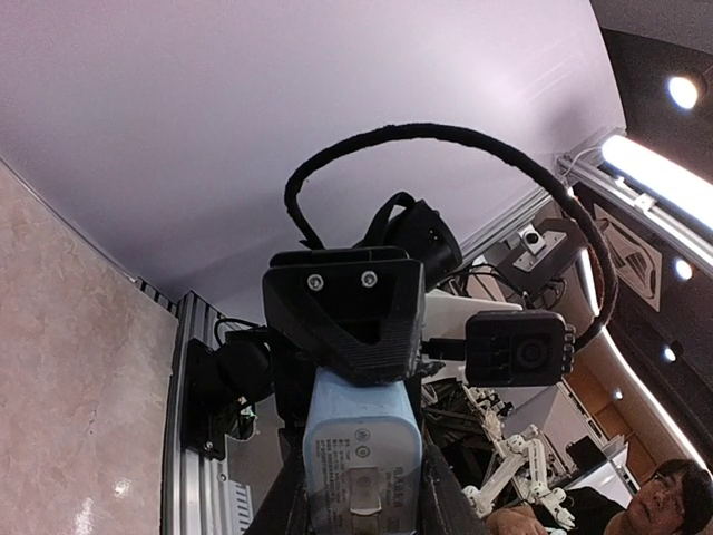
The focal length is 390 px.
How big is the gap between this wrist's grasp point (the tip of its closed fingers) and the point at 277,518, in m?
0.04

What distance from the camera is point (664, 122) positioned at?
7.036 ft

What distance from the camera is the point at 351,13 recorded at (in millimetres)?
484

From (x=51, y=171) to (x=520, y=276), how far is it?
855mm

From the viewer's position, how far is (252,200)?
0.61 m

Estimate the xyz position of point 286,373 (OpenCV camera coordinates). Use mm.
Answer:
(-30, 45, 164)

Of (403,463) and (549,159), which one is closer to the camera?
(403,463)

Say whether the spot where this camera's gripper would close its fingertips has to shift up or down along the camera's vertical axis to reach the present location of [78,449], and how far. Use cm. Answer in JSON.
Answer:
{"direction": "down", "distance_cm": 13.0}

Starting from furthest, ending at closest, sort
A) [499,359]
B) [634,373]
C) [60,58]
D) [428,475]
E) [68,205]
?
[634,373]
[68,205]
[60,58]
[499,359]
[428,475]

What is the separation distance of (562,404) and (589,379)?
3.857 ft

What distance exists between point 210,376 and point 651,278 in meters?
4.08

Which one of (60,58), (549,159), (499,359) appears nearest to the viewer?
(499,359)

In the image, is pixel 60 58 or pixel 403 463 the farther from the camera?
pixel 60 58

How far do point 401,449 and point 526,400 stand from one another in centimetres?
417.2

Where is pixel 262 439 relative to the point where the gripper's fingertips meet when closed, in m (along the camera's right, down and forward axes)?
(-0.154, 0.224, 0.485)

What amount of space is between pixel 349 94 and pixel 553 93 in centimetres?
39.1

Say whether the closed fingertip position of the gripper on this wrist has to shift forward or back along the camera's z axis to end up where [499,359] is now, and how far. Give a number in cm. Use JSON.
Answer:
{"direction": "forward", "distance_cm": 8.0}

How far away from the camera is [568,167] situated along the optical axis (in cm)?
68.7

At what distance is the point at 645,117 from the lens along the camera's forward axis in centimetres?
231.8

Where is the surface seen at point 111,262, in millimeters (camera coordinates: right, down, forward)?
(-392, -9, 545)

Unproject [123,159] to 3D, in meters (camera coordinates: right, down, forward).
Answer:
(-0.355, -0.164, 0.509)

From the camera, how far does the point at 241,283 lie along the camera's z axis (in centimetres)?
69.1

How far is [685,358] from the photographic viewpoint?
3020mm

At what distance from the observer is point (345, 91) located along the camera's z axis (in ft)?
1.81

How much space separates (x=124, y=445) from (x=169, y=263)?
13.69 inches

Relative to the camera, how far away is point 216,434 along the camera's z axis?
48.1 centimetres

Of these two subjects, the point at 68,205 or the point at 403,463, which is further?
the point at 68,205
